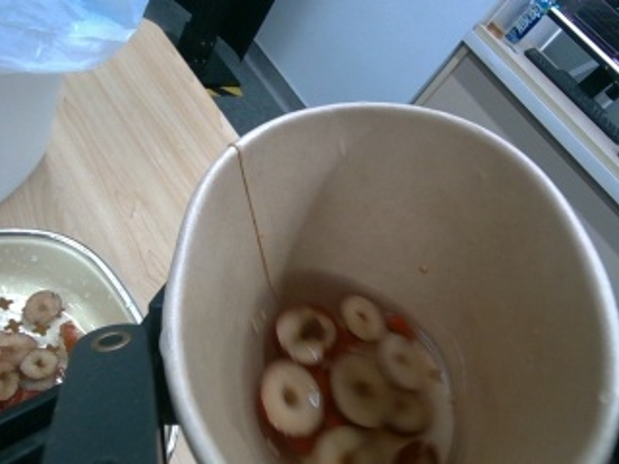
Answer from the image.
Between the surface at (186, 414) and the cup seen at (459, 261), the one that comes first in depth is the surface at (186, 414).
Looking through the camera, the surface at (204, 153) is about 49.7 centimetres away.
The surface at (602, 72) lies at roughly 145.9 centimetres from the camera.
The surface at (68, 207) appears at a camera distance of 36.9 centimetres.
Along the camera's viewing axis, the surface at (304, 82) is 174.1 centimetres out.
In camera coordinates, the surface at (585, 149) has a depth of 112.8 centimetres.
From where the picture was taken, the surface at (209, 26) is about 153.4 centimetres away.
